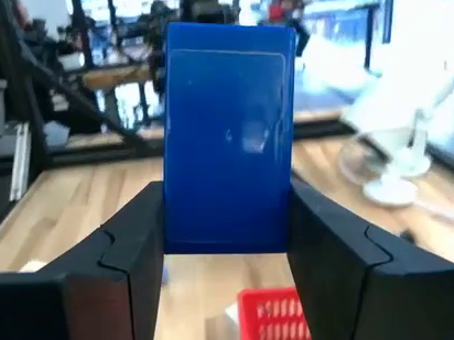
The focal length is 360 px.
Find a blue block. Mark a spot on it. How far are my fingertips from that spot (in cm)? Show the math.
Where the fingertips would meet: pixel (230, 200), depth ≈ 10.9 cm
Blue block: pixel (229, 142), depth ≈ 10.1 cm
Ahead = object depth - fingertip depth = 10.1 - 10.9 = -0.8 cm
Right of the fingertips ≈ -0.1 cm
Down from the fingertips ≈ -1.8 cm
Straight-line distance = √(ahead² + right² + down²) = √((-0.8)² + (-0.1)² + (-1.8)²) = 2.0 cm
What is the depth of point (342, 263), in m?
0.069
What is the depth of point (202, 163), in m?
0.101
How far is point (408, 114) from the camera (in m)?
0.529
